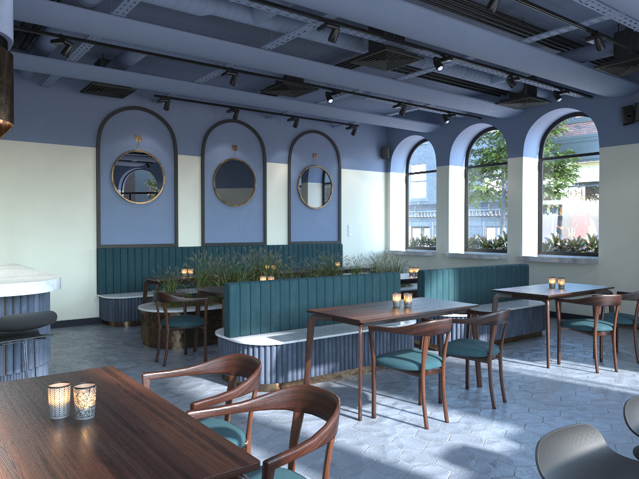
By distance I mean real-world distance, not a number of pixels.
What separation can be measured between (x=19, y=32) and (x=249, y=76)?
3.41 meters

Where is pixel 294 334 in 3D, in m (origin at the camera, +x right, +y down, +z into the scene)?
(-0.24, 0.90, 5.21)

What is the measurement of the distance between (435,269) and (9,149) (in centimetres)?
602

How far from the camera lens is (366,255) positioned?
38.6ft

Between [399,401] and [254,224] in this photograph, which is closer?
[399,401]

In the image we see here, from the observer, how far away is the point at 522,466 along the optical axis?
132 inches

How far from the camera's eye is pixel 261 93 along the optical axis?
31.5 feet

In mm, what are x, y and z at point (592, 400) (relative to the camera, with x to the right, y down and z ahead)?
(2296, 1356, 4653)

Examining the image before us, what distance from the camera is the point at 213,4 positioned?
539 cm

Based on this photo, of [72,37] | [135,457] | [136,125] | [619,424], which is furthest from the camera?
[136,125]

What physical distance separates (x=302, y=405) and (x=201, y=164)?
7630 mm

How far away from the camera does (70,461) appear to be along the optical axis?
1636 millimetres

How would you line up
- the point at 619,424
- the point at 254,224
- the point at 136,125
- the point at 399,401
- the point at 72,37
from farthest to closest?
the point at 254,224 > the point at 136,125 > the point at 72,37 > the point at 399,401 > the point at 619,424

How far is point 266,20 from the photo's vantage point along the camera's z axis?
5779 mm

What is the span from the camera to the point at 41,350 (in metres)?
3.95

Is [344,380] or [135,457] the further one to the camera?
[344,380]

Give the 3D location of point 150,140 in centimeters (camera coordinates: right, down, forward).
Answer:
(-272, -160, 889)

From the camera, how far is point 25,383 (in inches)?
96.8

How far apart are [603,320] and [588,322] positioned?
532 millimetres

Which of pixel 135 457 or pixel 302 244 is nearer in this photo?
pixel 135 457

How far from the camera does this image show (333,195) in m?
11.2

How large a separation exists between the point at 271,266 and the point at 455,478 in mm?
5253

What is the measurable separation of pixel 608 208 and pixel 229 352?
627 centimetres
